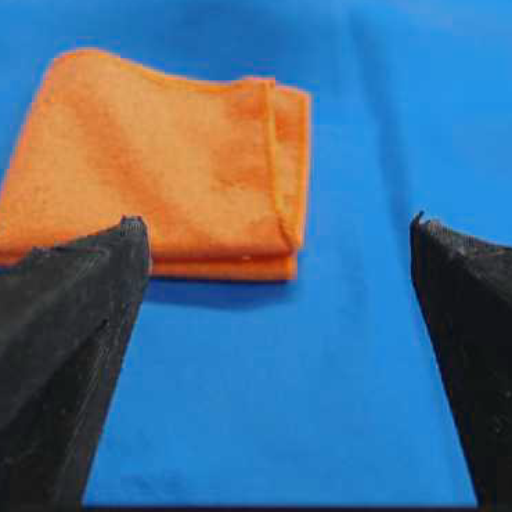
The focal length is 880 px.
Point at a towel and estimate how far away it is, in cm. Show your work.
Pixel: (206, 158)
Opposite edges: (13, 155), (307, 174)
Size in pixels = √((307 - 13)² + (174 - 155)²) = 295 px
True size ≈ 15.0 cm
Distance from the camera = focal length · true size / size in pixels = 880 · 15.0 / 295 = 44.7 cm
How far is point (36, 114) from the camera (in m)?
0.460
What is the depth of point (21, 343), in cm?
11.4
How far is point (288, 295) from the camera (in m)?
0.408
